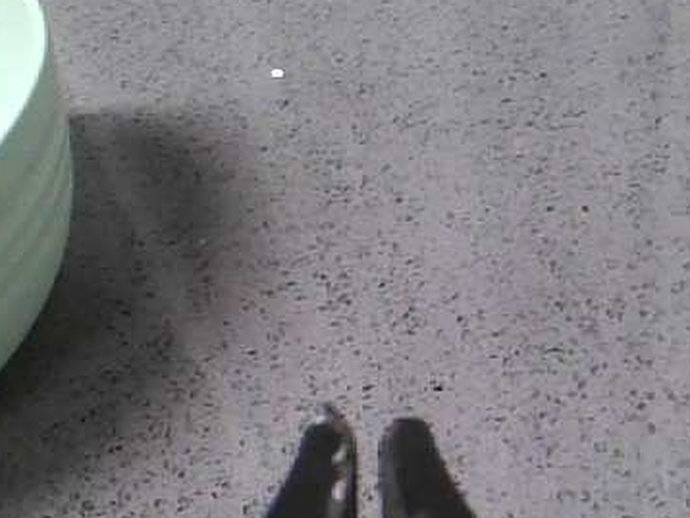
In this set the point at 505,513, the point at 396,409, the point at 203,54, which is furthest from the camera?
the point at 203,54

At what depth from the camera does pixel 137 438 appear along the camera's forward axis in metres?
0.279

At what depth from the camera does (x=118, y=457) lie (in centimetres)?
27.6

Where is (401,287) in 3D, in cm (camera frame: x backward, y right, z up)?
(-30.3, 1.8, -0.9)

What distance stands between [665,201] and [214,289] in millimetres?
153

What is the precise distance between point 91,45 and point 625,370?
302 mm

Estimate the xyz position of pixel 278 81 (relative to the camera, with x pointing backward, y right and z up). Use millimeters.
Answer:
(-400, -28, 76)

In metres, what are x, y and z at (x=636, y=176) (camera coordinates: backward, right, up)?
(-0.321, 0.100, 0.028)

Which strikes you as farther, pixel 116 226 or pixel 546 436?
pixel 116 226

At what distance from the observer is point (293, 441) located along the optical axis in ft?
0.882

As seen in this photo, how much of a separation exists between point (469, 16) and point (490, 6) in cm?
1.1

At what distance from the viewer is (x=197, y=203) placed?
0.352m

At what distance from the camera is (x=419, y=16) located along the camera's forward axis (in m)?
0.417

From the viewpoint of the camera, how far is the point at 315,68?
0.403 metres

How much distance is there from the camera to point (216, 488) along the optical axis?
0.263m

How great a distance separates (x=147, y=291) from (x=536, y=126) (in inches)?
6.05

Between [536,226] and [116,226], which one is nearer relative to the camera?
[536,226]

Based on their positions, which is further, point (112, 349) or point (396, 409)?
point (112, 349)

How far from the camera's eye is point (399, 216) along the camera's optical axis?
1.075ft

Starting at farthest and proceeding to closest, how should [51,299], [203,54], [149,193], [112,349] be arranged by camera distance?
[203,54] > [149,193] > [51,299] > [112,349]

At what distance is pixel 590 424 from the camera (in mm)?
256

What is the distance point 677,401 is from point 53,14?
14.35 inches

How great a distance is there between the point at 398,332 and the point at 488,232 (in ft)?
0.167
